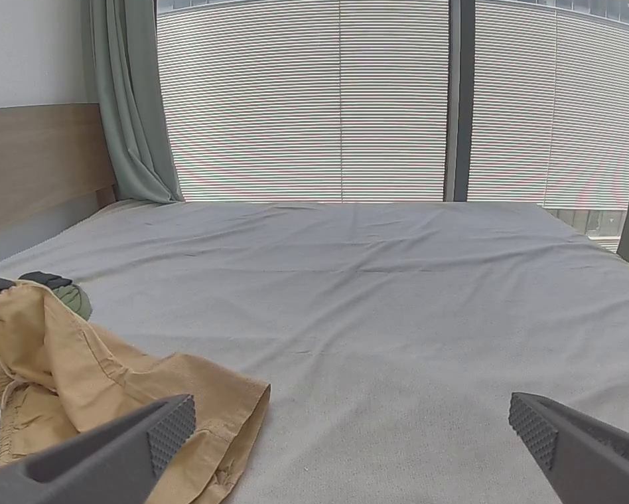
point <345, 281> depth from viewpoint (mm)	771
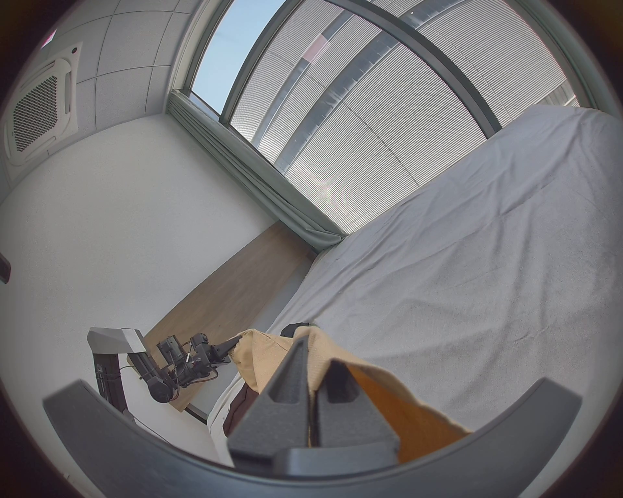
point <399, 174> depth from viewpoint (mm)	992
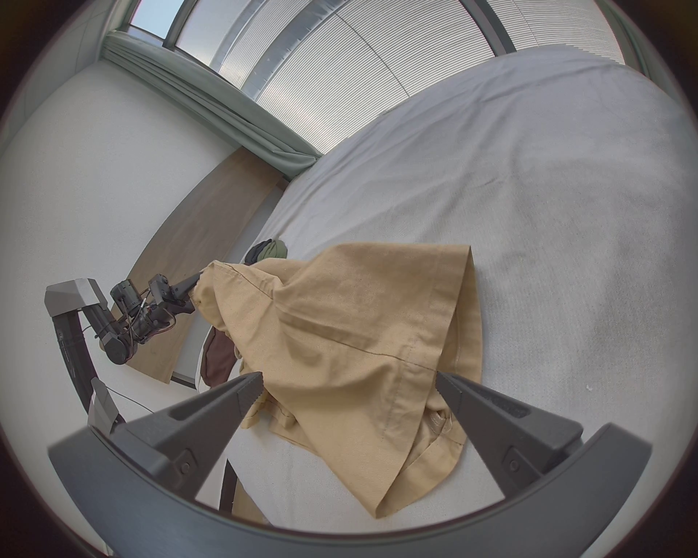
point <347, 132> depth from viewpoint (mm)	1014
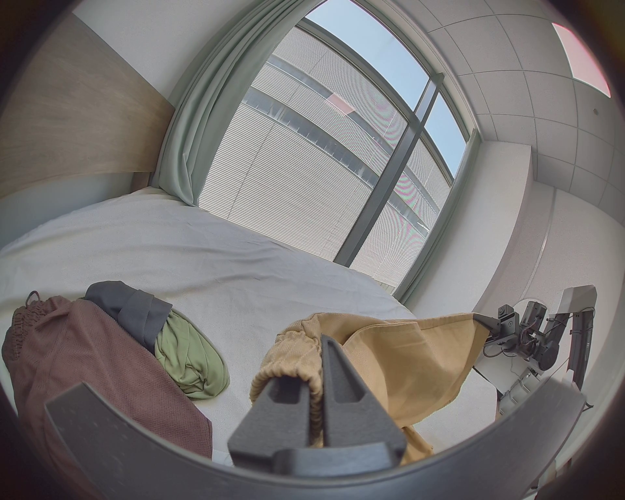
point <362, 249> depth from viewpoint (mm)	1547
